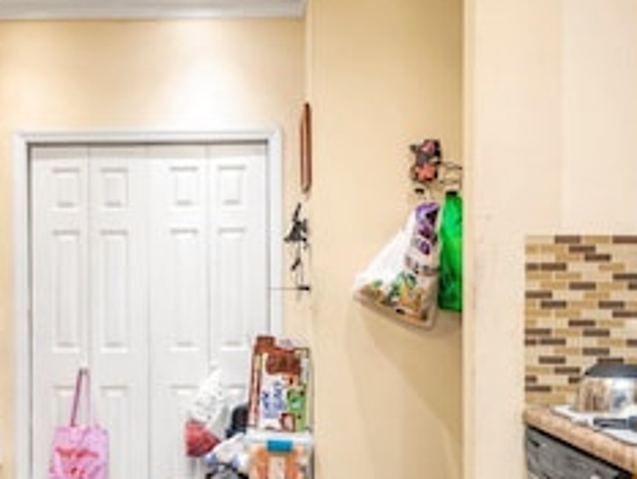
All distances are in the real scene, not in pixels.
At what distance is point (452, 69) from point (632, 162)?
1.33 meters

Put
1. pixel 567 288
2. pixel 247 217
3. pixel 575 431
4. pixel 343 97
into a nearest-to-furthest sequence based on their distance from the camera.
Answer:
pixel 575 431, pixel 567 288, pixel 343 97, pixel 247 217

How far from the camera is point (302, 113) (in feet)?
13.0

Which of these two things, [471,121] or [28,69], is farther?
[28,69]

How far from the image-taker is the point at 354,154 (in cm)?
348

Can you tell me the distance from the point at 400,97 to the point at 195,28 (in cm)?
121

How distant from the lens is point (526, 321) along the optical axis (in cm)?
229

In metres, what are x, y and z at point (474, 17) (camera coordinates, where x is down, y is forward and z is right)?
(-0.59, 2.37, 0.41)

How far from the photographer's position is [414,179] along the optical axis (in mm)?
3491

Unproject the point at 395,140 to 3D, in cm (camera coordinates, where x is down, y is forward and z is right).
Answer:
(-39, 351, 30)

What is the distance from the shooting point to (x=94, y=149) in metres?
4.12

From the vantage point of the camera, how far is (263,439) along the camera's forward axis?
10.8 ft

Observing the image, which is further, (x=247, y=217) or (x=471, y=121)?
(x=247, y=217)

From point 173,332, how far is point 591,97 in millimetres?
2415

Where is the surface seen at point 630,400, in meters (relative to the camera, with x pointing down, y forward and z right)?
(0.39, 2.06, 0.73)

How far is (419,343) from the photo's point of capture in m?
3.40

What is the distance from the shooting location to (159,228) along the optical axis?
4113mm

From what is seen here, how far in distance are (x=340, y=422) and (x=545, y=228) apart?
1.40 m

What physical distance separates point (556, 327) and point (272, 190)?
2.07 meters

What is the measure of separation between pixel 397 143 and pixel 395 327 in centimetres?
75

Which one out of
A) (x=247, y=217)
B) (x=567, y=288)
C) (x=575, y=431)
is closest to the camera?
(x=575, y=431)

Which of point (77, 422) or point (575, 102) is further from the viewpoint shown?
point (77, 422)

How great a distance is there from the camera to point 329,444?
11.0ft
